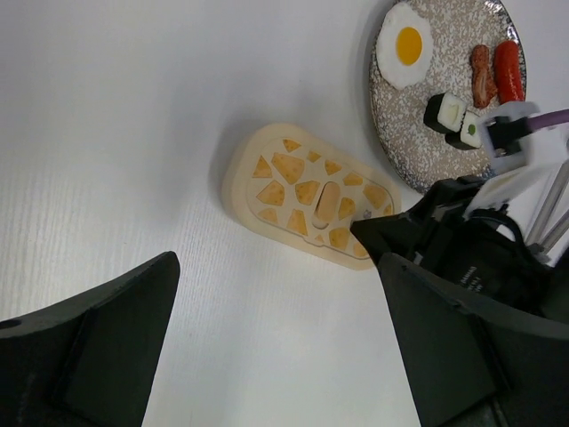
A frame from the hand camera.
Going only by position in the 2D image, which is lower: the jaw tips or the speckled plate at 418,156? the jaw tips
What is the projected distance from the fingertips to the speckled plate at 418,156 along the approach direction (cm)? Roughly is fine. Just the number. 25
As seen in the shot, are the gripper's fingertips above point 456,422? yes
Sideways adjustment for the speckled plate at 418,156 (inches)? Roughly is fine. right 6
